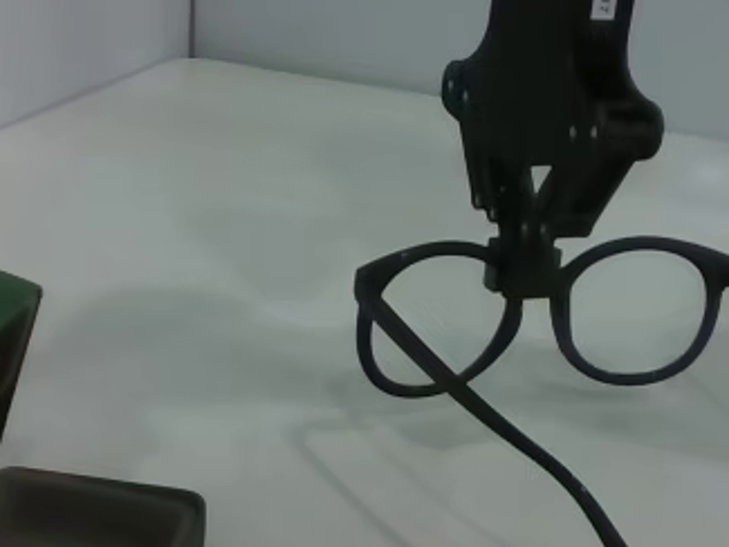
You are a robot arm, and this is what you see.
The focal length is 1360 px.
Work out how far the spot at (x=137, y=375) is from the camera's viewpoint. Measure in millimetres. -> I'd estimate 492 millimetres.
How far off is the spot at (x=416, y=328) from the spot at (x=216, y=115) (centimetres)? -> It's about 31.1 centimetres.
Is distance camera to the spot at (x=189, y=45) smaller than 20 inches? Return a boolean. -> false
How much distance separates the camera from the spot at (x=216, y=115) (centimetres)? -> 81.4 centimetres.
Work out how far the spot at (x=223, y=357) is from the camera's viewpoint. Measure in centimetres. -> 51.1 centimetres, roughly.
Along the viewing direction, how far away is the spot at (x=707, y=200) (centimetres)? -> Around 72.7 centimetres.
